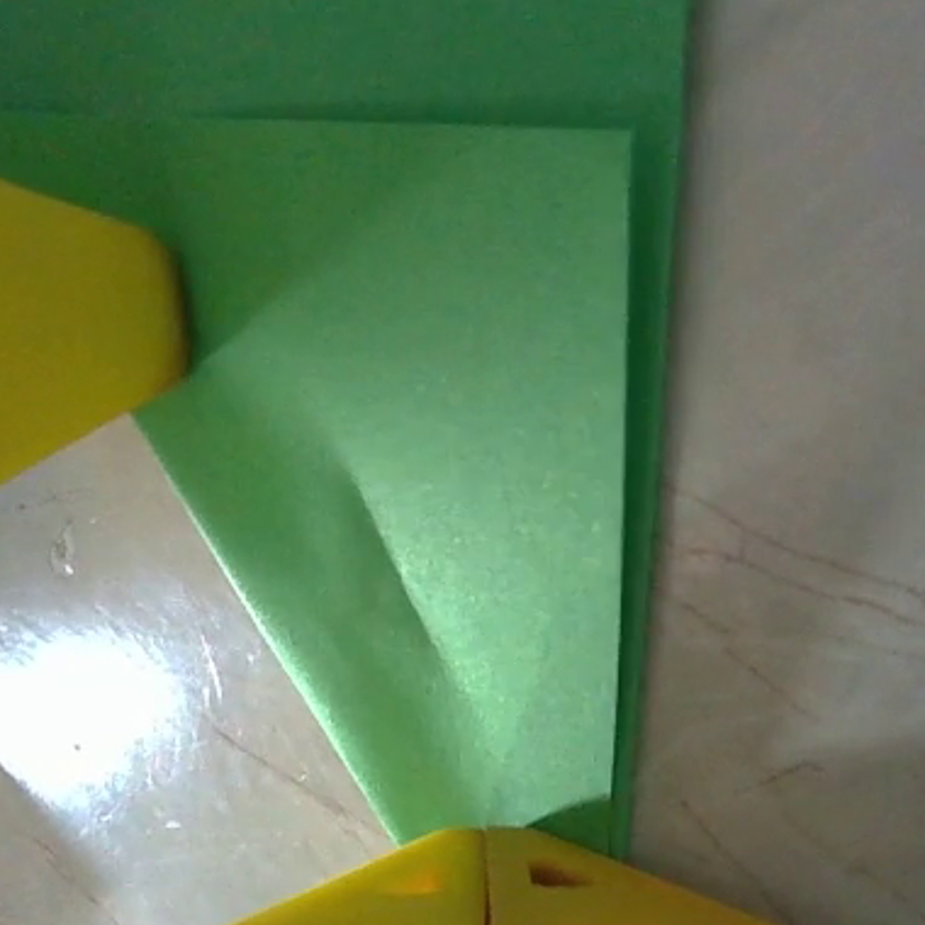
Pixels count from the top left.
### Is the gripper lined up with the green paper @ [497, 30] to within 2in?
No.

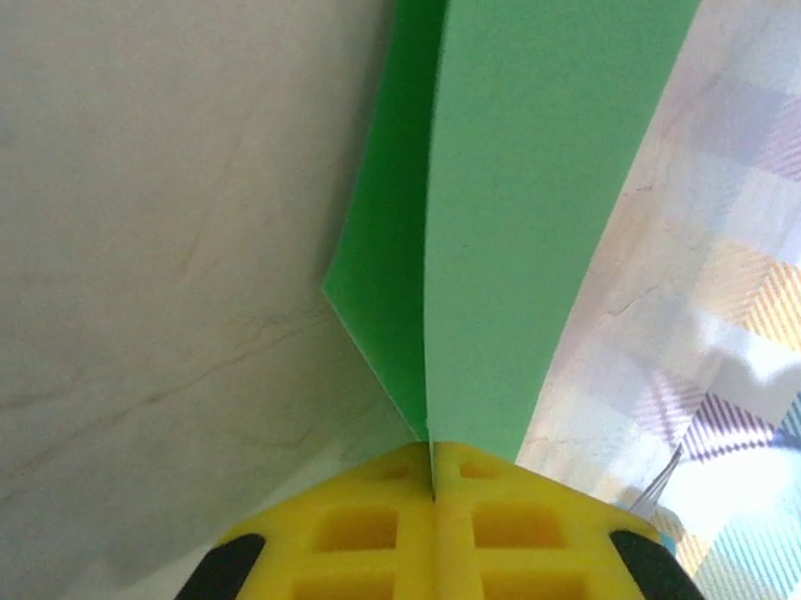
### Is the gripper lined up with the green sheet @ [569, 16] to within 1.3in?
No.

